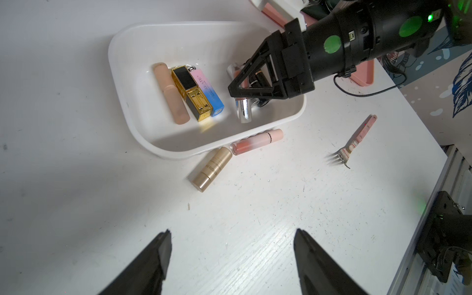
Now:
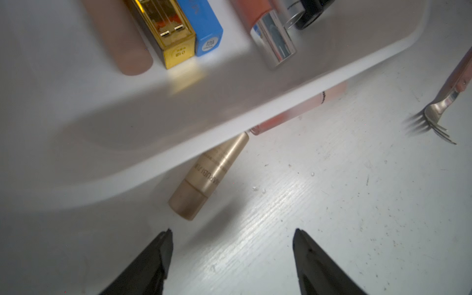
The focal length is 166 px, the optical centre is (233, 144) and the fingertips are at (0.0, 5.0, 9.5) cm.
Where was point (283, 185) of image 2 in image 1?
[251, 185]
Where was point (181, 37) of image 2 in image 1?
[206, 109]
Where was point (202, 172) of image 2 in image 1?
[209, 168]
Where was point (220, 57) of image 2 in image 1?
[222, 117]
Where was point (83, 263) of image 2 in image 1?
[147, 209]
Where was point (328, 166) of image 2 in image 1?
[278, 177]
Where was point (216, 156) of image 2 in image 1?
[216, 161]
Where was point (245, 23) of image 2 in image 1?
[233, 104]
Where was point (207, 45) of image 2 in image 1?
[217, 112]
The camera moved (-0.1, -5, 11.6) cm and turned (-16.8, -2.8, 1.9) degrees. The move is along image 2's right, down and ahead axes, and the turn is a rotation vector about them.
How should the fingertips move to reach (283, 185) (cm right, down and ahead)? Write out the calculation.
Same point in image 1: (251, 185)
Lens distortion: small
With the camera's turn undone = (251, 185) rotated by (16.8, 2.8, -1.9) degrees = (259, 135)
Shift in y = 135 − 185 = -50 px
Pixels from centre = 135 − 144 = -9 px
Depth = (focal length × move down − pixels from centre × move ahead) ÷ shift = (166 × (-5) − (-9) × 11.6) ÷ (-50) = (-830 − (-104.4)) ÷ (-50) = -725.6 ÷ (-50) = 14.5 cm
Right of the camera ≈ 4.4 cm
Down from the camera ≈ 3.4 cm
From the fingertips = (right, down, depth) − fingertips = (4.4, 3.4, 14.5) − (0.0, 5.0, 9.5) = (4.4, -1.6, 5.0) cm
Would the fingertips close on that exact spot? no
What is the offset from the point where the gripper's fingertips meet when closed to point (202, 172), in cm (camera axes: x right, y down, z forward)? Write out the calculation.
Same point in image 1: (209, 168)
Lens distortion: small
With the camera's turn undone = (209, 168) rotated by (16.8, 2.8, -1.9) degrees = (217, 120)
Shift in y = 120 − 172 = -52 px
Pixels from centre = 120 − 144 = -24 px
Depth = (focal length × move down − pixels from centre × move ahead) ÷ shift = (166 × (-5) − (-24) × 11.6) ÷ (-52) = (-830 − (-278.4)) ÷ (-52) = -551.6 ÷ (-52) = 10.6 cm
Right of the camera = (x − centre x) × depth ÷ focal length = (202 − 233) × 10.6 ÷ 166 = -2.0 cm
Down from the camera = (y − centre y) × depth ÷ focal length = (172 − 144) × 10.6 ÷ 166 = 1.8 cm
From the fingertips = (right, down, depth) − fingertips = (-2.0, 1.8, 10.6) − (0.0, 5.0, 9.5) = (-2.0, -3.2, 1.1) cm
Would the fingertips close on that exact spot? no
